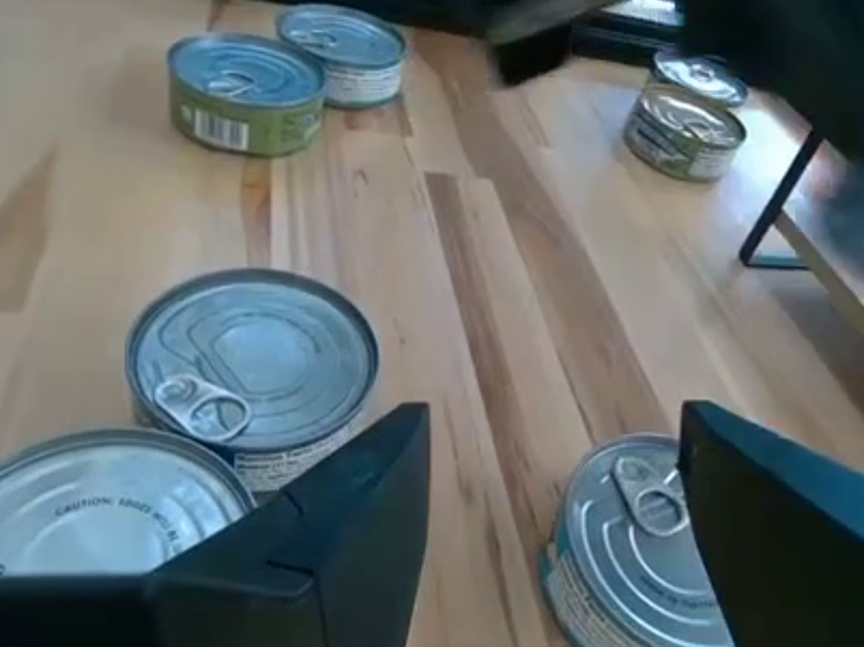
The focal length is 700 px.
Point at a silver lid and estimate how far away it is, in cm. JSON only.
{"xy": [110, 495], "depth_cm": 19.9}
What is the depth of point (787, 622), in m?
0.075
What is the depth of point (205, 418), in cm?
22.4
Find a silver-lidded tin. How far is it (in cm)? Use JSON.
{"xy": [254, 353], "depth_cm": 25.0}
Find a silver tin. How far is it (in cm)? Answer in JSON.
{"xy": [360, 48], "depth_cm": 45.3}
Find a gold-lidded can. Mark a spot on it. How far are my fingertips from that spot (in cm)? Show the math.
Where the fingertips would meet: at (567, 429), depth ≈ 10.9 cm
Gold-lidded can: at (684, 134), depth ≈ 49.5 cm
Forward = object depth − fingertip depth = 49.5 − 10.9 = 38.6 cm
Right of the fingertips ≈ 12.0 cm
Down from the fingertips ≈ -14.4 cm
Distance = √(forward² + right² + down²) = √(38.6² + 12.0² + (-14.4)²) = 42.9 cm
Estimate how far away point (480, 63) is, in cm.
56.7
